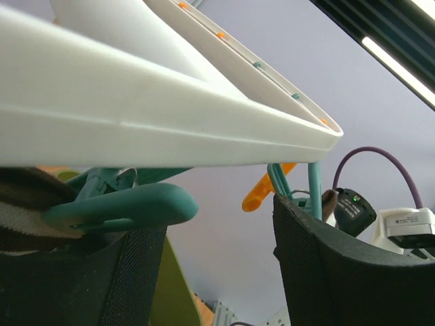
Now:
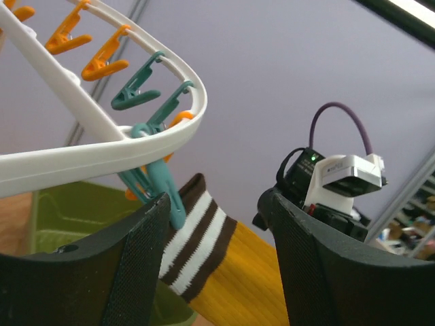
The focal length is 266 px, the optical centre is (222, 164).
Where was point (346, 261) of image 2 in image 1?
on the gripper
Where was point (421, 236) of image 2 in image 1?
hidden
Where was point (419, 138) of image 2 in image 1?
[422, 197]
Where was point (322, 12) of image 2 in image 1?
[349, 65]
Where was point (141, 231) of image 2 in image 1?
on the gripper
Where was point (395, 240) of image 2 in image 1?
hidden
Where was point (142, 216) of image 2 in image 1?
on the gripper
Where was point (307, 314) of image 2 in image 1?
on the gripper
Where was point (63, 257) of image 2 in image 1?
on the gripper
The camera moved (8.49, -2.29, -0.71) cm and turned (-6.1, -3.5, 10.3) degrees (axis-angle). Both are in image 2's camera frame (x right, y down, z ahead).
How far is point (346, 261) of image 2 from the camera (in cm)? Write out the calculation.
Match in image 1: it moves with the camera, so can't triangulate
Depth by eye ≈ 6.2 cm
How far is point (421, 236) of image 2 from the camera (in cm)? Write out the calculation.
Match in image 1: hidden, so can't triangulate
Depth by eye ≈ 335.2 cm
